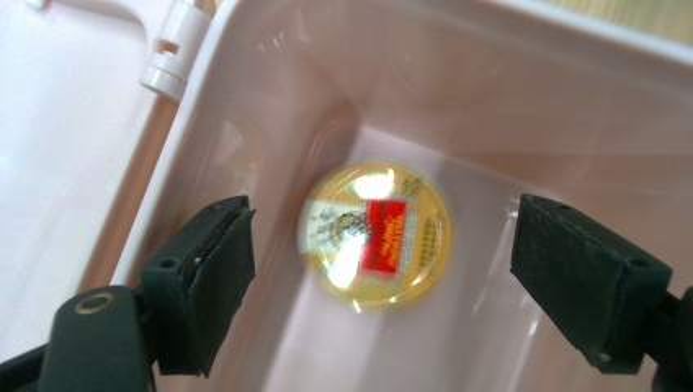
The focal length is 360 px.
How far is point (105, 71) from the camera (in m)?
0.114
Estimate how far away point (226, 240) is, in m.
0.077
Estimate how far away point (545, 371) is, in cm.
18.5
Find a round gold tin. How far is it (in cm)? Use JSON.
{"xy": [373, 224], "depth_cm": 16.6}
